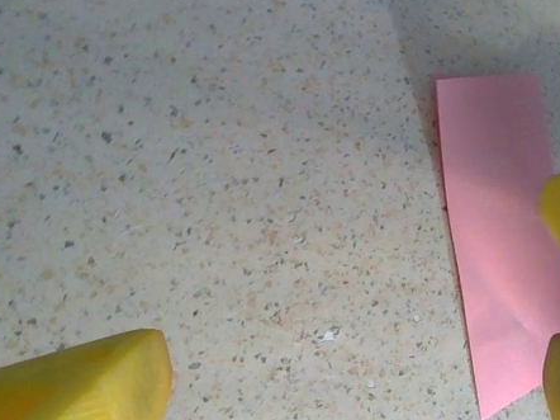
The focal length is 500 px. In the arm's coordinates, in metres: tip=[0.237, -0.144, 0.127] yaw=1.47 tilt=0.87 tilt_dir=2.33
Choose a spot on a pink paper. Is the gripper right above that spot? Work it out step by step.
Pink paper: at (493, 132)
Spot straight below the gripper: (165, 303)
Error right in the picture ≈ 0.196 m
Error up in the picture ≈ 0.094 m
Picture right, in the arm's axes = (cos(yaw), sin(yaw)) = (cos(1.47), sin(1.47)) = (0.101, 0.995)
Picture up, in the arm's axes = (-sin(yaw), cos(yaw)) = (-0.995, 0.101)
Move = error right × picture right + error up × picture up = 0.196 × (0.101, 0.995) + 0.094 × (-0.995, 0.101) = (-0.074, 0.205) m
Target = tip + move = (0.237, -0.144) + (-0.074, 0.205) = (0.163, 0.061) m
Distance to move = √((-0.074)² + 0.205²) = 0.218 m
Lined up (within 0.02 m)? 0.218 ≥ 0.02, so no
